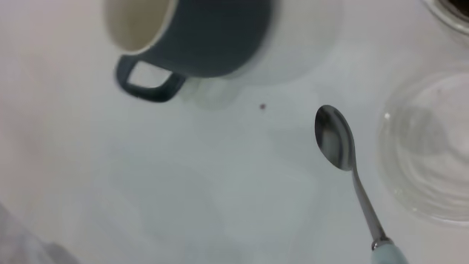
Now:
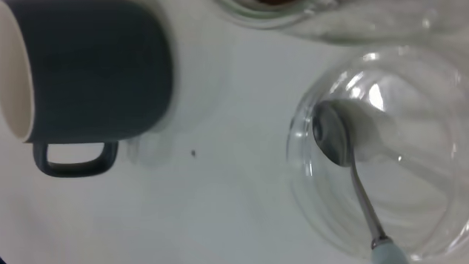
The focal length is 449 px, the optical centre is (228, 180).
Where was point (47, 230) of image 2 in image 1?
[44, 140]
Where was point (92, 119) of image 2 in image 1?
[195, 53]
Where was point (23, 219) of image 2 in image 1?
[11, 124]
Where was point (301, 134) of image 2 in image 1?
[389, 116]
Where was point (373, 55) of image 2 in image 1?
out of view
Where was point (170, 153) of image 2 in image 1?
[237, 101]
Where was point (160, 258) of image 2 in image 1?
[190, 191]
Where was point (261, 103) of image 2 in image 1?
[355, 81]
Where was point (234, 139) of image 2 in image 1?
[315, 104]
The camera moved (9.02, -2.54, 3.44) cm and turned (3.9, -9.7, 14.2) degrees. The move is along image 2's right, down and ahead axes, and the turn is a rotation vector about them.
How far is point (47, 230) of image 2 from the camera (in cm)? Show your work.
Same point in image 1: (44, 140)
Lens distortion: small
With the camera's turn undone = (44, 140) rotated by (-3.9, 9.7, -14.2) degrees = (127, 206)
Parallax in x = 127 - 47 = 80 px
Pixels from centre = 127 - 228 = -101 px
Depth = (focal length * move right - pixels from centre * move ahead) / parallax = (449 * 9.02 - (-101) * 3.44) / 80 = (4049.98 - (-347.44)) / 80 = 4397.42 / 80 = 55.0 cm
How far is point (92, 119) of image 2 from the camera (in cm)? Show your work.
Same point in image 1: (195, 53)
Lens distortion: small
With the camera's turn undone = (195, 53) rotated by (-3.9, 9.7, -14.2) degrees = (244, 88)
Parallax in x = 244 - 92 = 152 px
Pixels from centre = 244 - 228 = 16 px
Depth = (focal length * move right - pixels from centre * move ahead) / parallax = (449 * 9.02 - 16 * 3.44) / 152 = (4049.98 - 55.04) / 152 = 3994.94 / 152 = 26.3 cm
